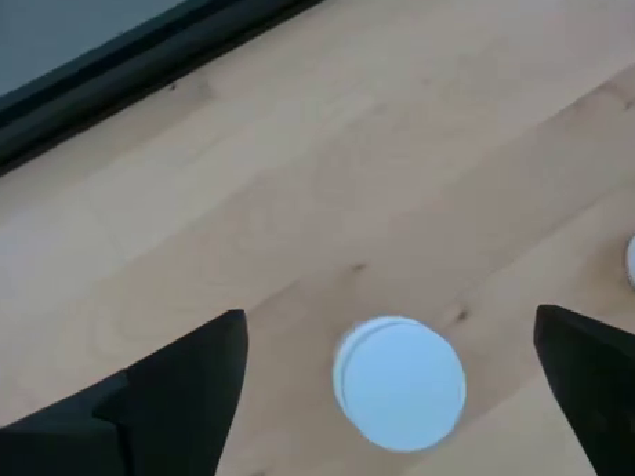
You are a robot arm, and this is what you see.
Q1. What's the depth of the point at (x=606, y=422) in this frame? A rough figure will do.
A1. The camera is 0.08 metres from the point at (x=606, y=422).

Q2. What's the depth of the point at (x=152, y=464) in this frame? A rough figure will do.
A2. The camera is 0.07 metres from the point at (x=152, y=464).

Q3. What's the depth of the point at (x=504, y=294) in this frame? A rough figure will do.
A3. The camera is 0.21 metres from the point at (x=504, y=294).

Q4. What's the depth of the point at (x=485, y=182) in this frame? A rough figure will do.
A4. The camera is 0.22 metres from the point at (x=485, y=182).

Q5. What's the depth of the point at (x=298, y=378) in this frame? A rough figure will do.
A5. The camera is 0.20 metres from the point at (x=298, y=378).

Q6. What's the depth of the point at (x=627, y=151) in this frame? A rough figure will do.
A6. The camera is 0.22 metres from the point at (x=627, y=151).

